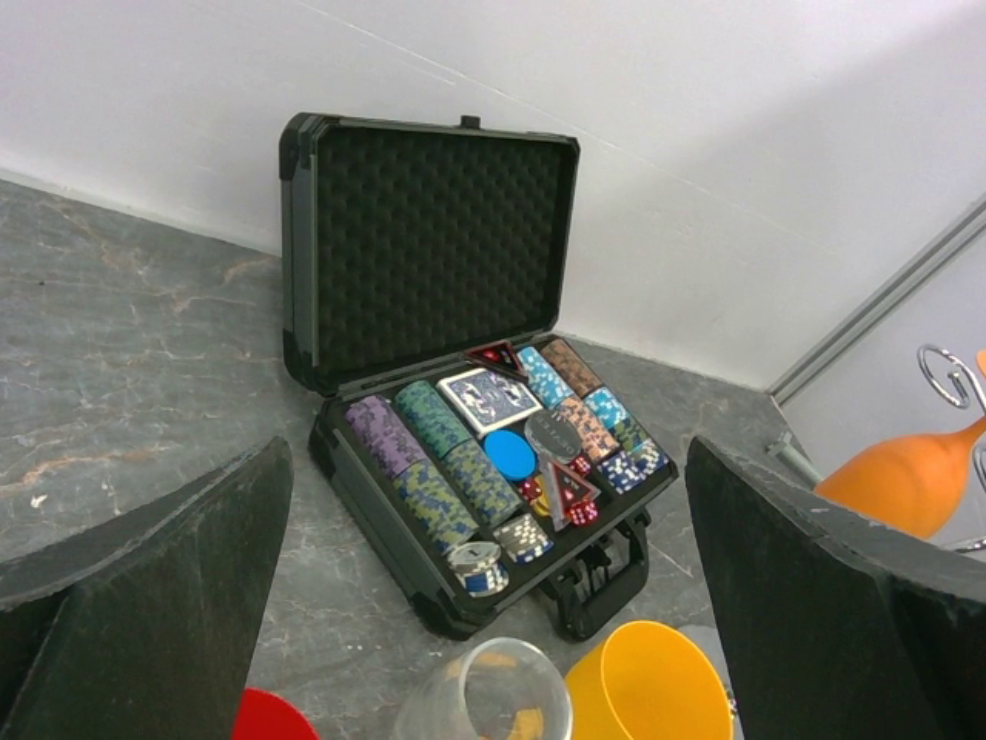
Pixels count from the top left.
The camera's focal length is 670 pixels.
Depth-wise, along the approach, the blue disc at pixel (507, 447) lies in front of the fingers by 23.9 centimeters.
